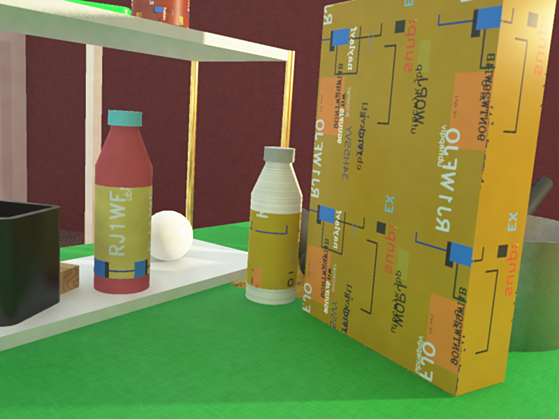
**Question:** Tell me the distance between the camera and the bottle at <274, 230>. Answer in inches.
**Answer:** ~21.4 inches.

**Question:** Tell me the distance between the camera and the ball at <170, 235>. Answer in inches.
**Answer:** ~24.5 inches.

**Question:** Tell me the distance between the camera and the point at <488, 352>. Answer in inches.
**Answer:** ~15.8 inches.

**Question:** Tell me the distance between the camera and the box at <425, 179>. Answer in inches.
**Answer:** ~16.0 inches.

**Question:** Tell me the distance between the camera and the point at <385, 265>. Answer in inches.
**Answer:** ~17.5 inches.

